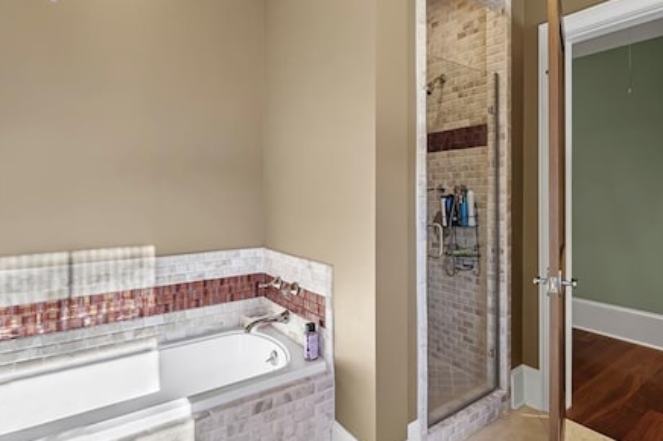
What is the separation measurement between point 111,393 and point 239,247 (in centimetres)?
98

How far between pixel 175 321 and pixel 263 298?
1.69 ft

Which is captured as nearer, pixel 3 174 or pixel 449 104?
pixel 3 174

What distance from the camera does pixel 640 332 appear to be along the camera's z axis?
3.19 m

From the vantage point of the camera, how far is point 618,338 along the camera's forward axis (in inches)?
132

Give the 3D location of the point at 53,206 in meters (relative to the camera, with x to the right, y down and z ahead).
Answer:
(-1.37, -0.08, 2.20)

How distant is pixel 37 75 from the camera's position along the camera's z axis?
213 centimetres

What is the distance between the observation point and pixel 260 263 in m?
2.74

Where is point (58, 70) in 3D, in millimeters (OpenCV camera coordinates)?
(-1349, -761, 2167)

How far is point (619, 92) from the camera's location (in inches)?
128

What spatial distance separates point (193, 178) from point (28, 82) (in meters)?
0.87

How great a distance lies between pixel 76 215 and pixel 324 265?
4.28 feet

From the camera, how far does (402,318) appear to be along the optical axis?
1.82m

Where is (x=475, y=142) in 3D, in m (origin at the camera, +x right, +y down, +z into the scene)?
(0.95, -0.52, 2.50)

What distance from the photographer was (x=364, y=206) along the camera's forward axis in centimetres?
176

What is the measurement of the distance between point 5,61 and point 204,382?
1.91m

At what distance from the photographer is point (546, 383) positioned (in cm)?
232

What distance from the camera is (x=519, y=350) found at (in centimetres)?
244

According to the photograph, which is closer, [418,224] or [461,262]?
[418,224]

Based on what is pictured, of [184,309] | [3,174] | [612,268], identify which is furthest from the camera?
[612,268]

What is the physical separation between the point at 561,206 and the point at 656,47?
2.48 m

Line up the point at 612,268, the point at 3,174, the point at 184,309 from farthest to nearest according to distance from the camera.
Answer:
the point at 612,268 → the point at 184,309 → the point at 3,174

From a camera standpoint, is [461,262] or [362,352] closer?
[362,352]
